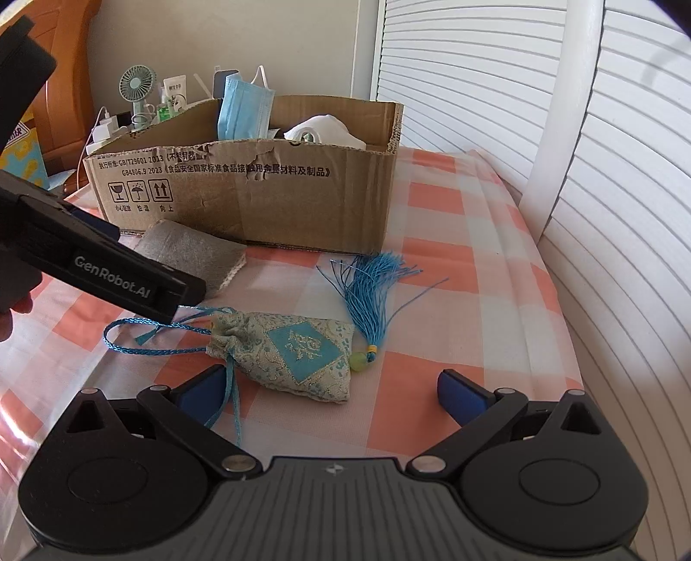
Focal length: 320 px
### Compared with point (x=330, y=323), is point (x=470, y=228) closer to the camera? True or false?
false

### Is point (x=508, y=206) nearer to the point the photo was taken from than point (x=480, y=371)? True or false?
false

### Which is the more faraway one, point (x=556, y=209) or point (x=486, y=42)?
point (x=486, y=42)

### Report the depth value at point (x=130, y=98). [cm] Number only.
57.5

